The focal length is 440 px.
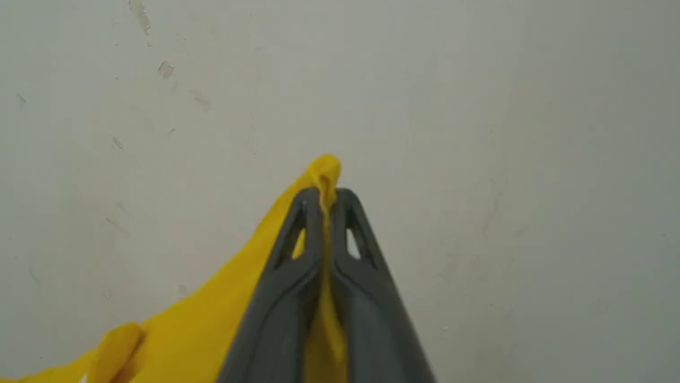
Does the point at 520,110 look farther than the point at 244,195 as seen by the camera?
No

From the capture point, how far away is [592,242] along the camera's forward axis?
0.410m

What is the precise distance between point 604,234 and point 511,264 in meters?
0.085

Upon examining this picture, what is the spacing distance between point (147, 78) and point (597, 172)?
1.424ft

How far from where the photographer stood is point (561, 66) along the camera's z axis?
374 millimetres

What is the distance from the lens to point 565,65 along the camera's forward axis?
0.373m

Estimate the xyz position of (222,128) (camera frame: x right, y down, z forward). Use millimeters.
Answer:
(-118, -63, 435)

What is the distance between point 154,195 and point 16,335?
290mm

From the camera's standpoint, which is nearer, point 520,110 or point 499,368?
point 520,110

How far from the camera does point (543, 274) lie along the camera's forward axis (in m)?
0.424

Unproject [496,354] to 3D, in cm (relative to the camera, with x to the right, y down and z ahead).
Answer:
(15.2, 15.8, 45.3)

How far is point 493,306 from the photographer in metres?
0.440

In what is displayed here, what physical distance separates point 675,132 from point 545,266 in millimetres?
160

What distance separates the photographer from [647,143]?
1.247 feet

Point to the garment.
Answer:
[323, 169]

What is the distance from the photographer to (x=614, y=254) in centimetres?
41.0

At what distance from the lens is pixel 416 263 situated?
17.32 inches
